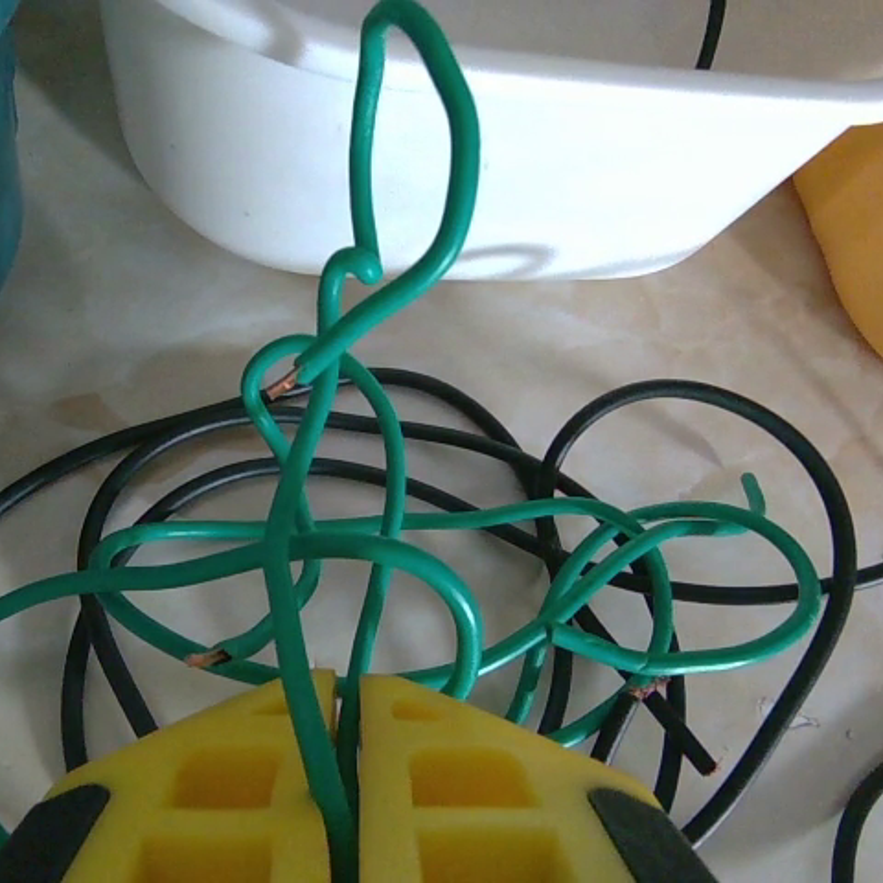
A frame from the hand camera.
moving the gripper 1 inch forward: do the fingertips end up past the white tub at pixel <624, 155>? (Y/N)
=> N
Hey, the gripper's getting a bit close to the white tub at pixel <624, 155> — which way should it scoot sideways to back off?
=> left
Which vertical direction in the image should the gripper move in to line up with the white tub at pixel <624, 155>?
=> up
